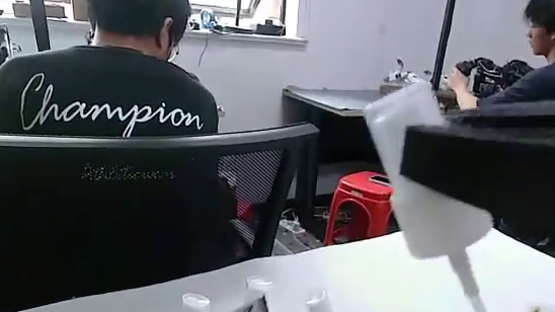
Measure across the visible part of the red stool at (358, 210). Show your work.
Physical size ≈ 26.2 cm
Opposite edges: (332, 205), (390, 216)
Size in the image = sqrt((390 - 332)^2 + (216 - 205)^2) = 59 px
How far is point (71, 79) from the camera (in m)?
0.80
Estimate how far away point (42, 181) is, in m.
0.51
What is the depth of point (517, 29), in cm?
291.9
